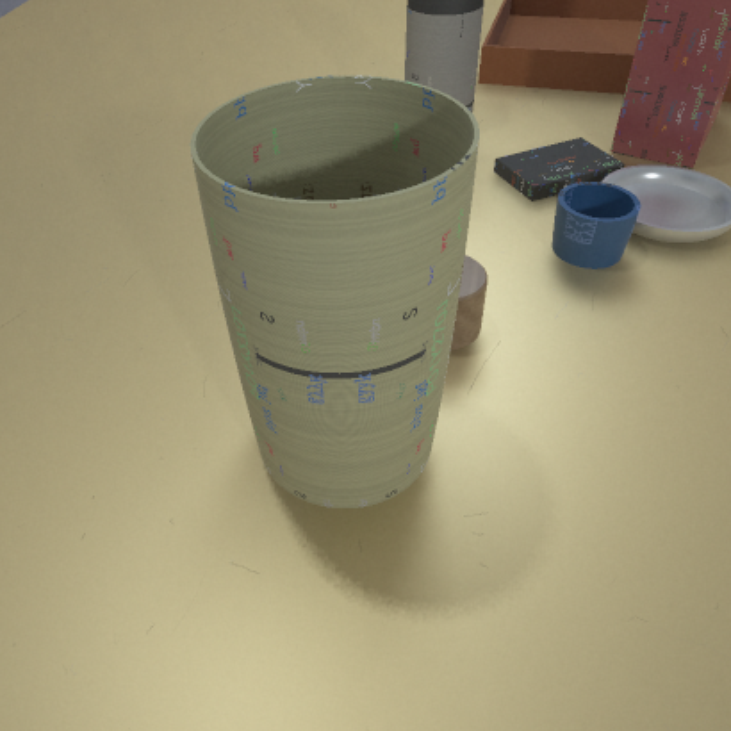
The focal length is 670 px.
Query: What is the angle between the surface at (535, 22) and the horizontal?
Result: 2 deg
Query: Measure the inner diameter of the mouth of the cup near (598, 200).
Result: 4.3 cm
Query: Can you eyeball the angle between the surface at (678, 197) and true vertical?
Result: 90 deg
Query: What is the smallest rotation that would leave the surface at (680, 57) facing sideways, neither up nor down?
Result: 0 deg
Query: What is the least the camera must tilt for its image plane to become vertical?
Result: 45 deg
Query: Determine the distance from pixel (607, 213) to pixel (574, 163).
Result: 8.4 cm
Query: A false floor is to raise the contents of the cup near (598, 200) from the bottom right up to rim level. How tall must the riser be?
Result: 3.6 cm
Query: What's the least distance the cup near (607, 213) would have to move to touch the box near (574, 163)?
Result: 4.4 cm
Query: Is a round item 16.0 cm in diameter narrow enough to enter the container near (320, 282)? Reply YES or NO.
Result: NO
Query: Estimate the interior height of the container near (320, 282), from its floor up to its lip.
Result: 16.7 cm
